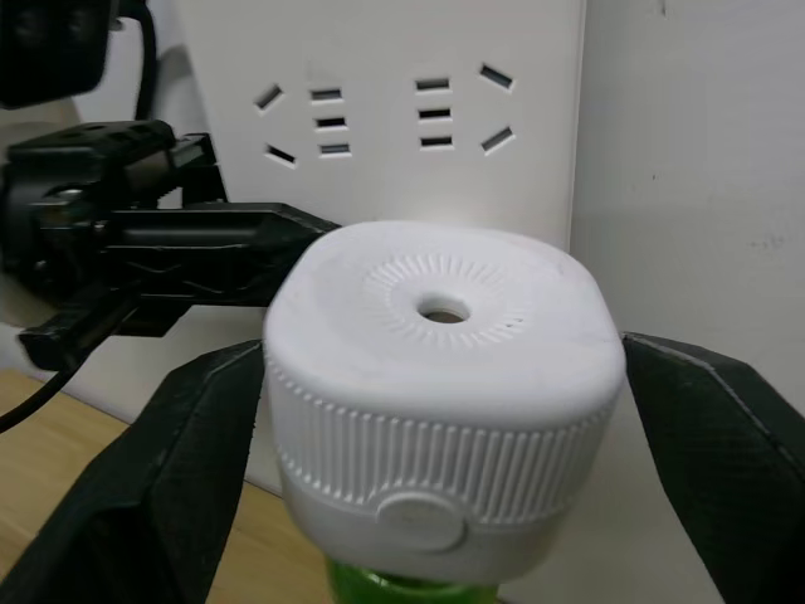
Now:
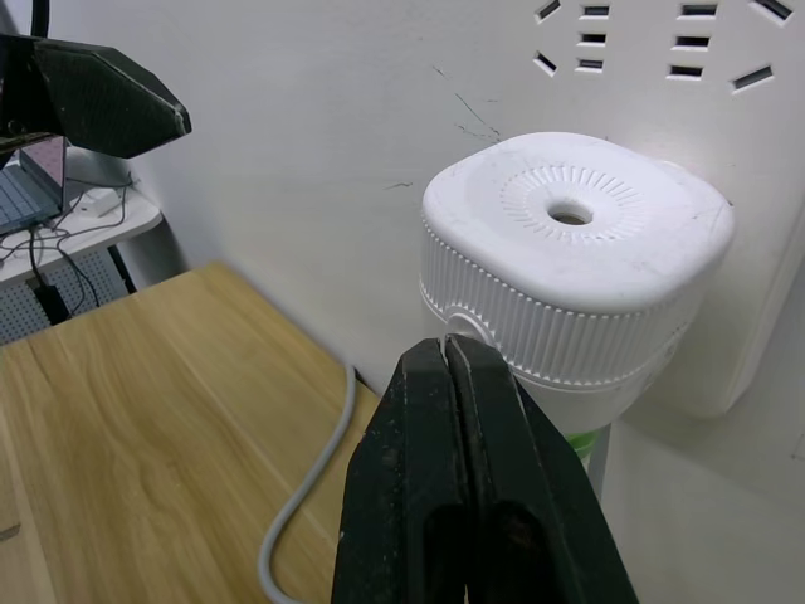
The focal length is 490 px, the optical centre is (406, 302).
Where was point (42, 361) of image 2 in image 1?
out of view
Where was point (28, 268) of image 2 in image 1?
out of view
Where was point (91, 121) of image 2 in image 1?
out of view
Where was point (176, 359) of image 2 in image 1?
out of view
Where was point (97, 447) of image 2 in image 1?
out of view
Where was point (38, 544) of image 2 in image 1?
out of view
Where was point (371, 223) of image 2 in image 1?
hidden
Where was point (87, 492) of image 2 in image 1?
out of view
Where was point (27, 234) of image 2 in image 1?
out of view
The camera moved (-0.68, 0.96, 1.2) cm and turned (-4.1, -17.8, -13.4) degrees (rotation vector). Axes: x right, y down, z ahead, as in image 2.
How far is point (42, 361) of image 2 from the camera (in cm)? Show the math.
Same point in image 1: out of view, so can't triangulate
Depth ≈ 47.4 cm
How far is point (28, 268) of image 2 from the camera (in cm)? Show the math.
Same point in image 1: out of view, so can't triangulate
Depth ≈ 67.7 cm
